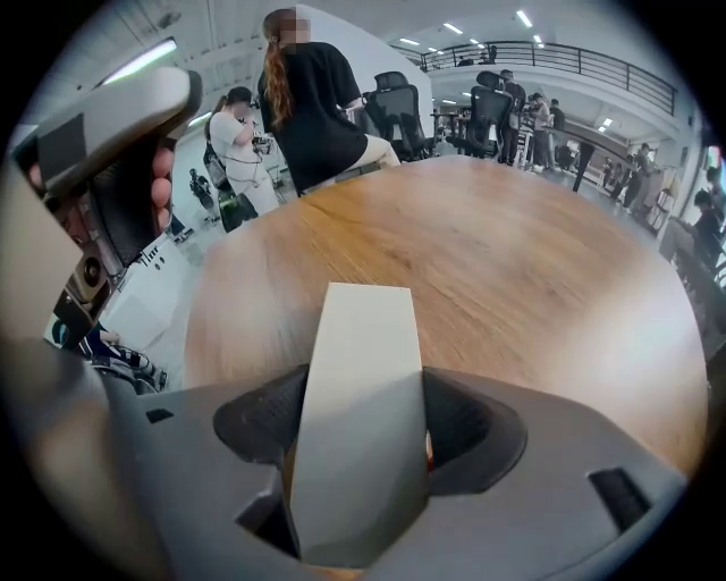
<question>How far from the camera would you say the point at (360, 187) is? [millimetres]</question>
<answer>About 376 mm.</answer>
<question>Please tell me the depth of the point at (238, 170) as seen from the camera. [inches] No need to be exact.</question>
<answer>About 37 in.</answer>
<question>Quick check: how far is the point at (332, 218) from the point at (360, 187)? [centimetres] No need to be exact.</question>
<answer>Close to 16 cm.</answer>
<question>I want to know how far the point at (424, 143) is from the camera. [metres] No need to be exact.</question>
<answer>It's about 1.34 m away.</answer>
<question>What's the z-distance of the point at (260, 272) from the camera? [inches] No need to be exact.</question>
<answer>Roughly 8 in from the viewpoint.</answer>
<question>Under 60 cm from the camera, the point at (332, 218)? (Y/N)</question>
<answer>Y</answer>
